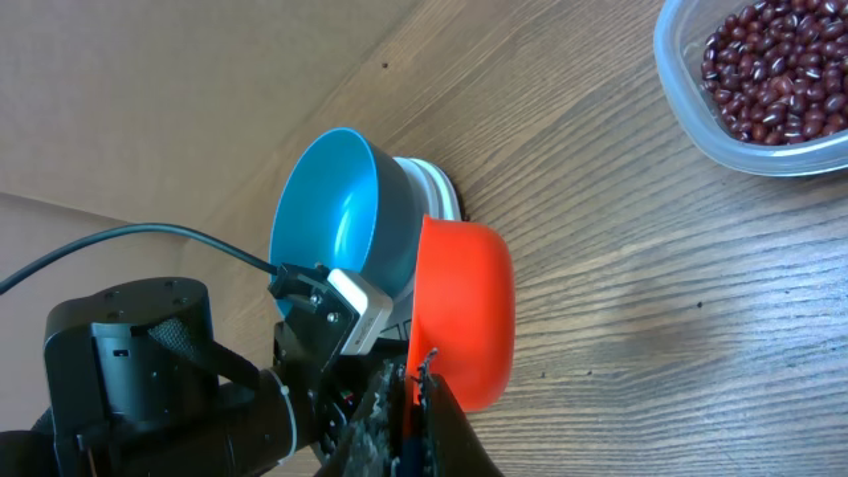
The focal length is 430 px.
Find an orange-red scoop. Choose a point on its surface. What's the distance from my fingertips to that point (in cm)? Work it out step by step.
Where the fingertips would meet: at (419, 394), depth: about 9.5 cm
Orange-red scoop: at (464, 302), depth: about 11.0 cm
Forward = object depth - fingertip depth = 11.0 - 9.5 = 1.5 cm
Right of the fingertips: about 1.2 cm
Down from the fingertips: about -1.8 cm
Straight-line distance = sqrt(forward^2 + right^2 + down^2) = sqrt(1.5^2 + 1.2^2 + (-1.8)^2) = 2.6 cm
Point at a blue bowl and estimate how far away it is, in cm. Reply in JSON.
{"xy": [349, 216], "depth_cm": 42.8}
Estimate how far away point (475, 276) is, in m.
0.113
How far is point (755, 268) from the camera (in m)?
0.220
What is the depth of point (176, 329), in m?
0.199
